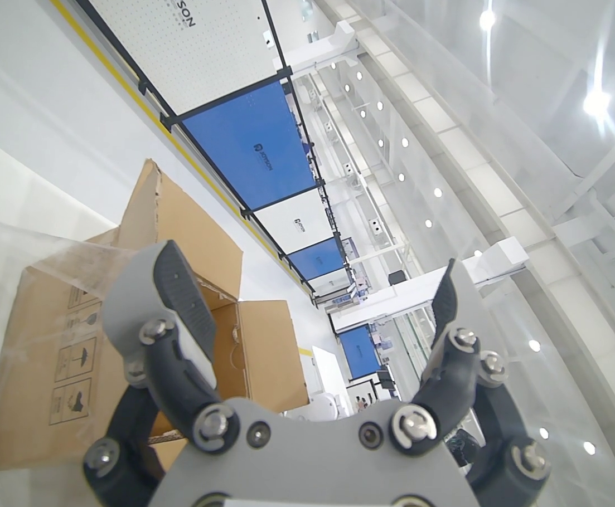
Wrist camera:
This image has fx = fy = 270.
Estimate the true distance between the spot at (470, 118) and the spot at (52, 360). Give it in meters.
About 7.36 meters
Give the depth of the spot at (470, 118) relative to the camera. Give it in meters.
About 5.66 meters
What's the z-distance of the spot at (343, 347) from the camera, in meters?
About 6.96 meters
